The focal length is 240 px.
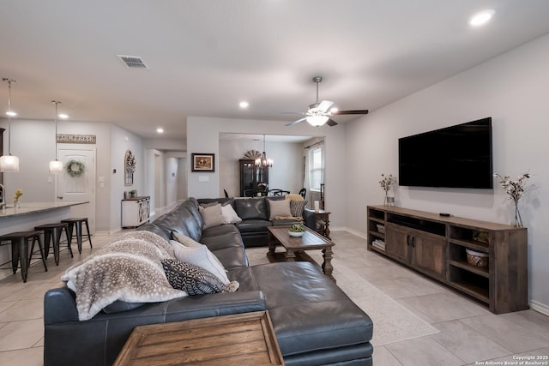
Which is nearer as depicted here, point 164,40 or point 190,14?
point 190,14

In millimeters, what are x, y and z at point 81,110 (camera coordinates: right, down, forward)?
(-3717, -1407, 4707)

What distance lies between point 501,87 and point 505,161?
31.9 inches

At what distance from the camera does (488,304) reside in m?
2.34

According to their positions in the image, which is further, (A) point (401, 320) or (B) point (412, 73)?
(B) point (412, 73)

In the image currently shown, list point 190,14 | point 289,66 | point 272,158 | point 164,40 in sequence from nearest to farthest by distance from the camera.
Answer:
point 190,14
point 164,40
point 289,66
point 272,158

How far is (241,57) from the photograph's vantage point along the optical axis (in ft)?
9.00

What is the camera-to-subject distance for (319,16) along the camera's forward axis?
6.75 feet

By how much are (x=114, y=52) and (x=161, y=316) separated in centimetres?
280

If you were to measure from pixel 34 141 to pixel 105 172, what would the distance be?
1576mm

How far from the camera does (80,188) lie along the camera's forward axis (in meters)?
5.62

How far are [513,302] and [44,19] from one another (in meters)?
4.93

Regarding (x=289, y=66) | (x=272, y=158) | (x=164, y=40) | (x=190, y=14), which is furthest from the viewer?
(x=272, y=158)

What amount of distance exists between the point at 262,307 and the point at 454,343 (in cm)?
169

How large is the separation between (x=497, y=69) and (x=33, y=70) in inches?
215

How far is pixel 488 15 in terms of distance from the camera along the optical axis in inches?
80.2

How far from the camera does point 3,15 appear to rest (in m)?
2.04

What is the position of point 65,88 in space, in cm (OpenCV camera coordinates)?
(-310, -140, 362)

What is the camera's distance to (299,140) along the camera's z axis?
9062 millimetres

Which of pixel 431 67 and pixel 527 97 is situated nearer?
pixel 527 97

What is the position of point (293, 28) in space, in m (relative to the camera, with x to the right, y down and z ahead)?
(0.18, -1.40, 2.21)

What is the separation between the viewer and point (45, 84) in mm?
3457

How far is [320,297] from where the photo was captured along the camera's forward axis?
5.19ft
